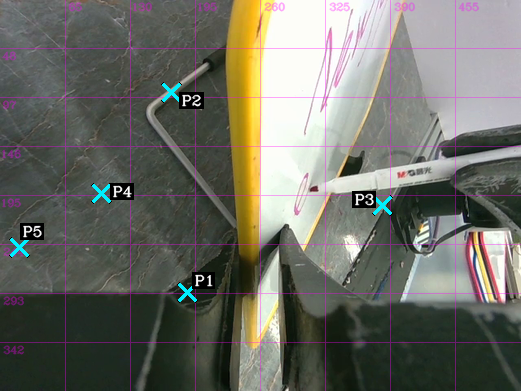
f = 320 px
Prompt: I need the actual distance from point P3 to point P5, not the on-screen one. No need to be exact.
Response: 40 cm

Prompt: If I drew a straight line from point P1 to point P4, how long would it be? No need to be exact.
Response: 11 cm

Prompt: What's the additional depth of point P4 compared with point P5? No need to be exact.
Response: 3 cm

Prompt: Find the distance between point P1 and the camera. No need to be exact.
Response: 8 cm

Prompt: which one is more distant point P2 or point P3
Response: Point P3

